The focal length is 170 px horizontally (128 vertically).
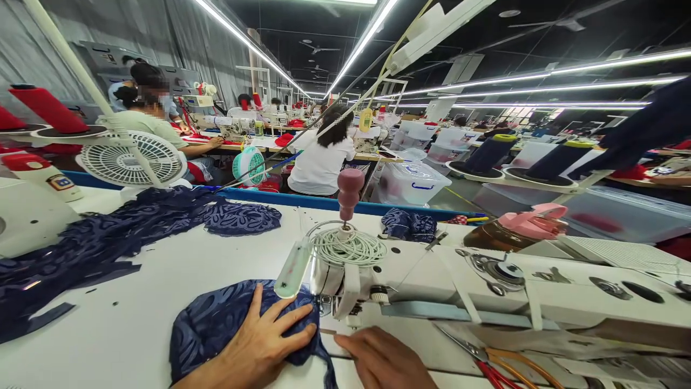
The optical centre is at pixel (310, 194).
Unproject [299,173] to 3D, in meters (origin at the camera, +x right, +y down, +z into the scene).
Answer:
(-0.072, -0.174, 1.083)

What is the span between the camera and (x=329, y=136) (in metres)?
0.918

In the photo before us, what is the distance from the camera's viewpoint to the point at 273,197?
0.725 metres

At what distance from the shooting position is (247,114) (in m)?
1.431

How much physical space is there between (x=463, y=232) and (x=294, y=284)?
74.0cm

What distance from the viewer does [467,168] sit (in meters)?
0.428

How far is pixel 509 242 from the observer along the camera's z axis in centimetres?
44.0

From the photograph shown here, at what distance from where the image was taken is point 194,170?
4.327ft

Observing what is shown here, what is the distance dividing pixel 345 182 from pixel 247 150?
110.9 centimetres

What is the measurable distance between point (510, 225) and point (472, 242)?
135mm

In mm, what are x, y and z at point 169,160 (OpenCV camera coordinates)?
(-434, -133, 521)

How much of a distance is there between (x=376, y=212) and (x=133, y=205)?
789mm

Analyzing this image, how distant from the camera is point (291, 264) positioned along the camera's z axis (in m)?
0.202

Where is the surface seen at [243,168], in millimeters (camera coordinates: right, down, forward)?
(-407, -200, 1030)

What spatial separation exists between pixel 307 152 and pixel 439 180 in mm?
1095

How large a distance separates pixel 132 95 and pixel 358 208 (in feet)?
4.866

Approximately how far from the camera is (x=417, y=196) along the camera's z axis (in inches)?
56.82

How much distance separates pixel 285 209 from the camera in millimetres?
573
